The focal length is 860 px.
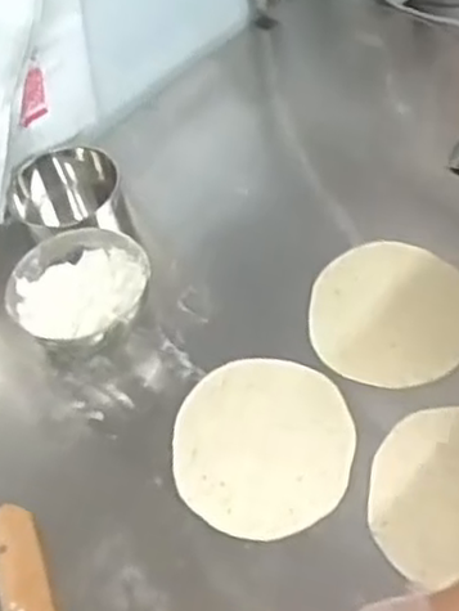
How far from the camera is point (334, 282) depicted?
0.70 m

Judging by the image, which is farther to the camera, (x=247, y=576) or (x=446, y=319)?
(x=446, y=319)

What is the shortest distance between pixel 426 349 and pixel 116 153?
387 millimetres

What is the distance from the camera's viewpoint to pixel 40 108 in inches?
30.34

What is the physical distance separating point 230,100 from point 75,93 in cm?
19.1

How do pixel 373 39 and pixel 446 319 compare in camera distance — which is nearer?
pixel 446 319

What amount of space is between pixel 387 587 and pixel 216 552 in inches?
4.47

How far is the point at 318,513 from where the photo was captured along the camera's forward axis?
0.60 metres

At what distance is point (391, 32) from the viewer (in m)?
0.93

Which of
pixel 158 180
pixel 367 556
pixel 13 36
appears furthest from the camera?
pixel 158 180

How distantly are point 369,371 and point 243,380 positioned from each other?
9.6cm

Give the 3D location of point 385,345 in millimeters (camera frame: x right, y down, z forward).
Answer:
(119, 29, 658)

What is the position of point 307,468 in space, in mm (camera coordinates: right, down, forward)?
(56, 114, 620)

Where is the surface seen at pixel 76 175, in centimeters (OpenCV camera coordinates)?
(-14.2, -12.1, 79.8)

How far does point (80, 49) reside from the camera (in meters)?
0.77

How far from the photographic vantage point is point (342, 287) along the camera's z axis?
2.293 feet

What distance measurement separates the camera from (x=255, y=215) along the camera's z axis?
94.9cm

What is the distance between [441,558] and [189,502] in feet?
0.56

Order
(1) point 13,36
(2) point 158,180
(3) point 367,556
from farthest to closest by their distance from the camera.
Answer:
(2) point 158,180
(1) point 13,36
(3) point 367,556

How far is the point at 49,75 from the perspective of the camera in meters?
0.76

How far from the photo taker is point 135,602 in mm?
578

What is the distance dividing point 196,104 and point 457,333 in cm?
39.4

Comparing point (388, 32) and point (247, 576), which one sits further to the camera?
point (388, 32)
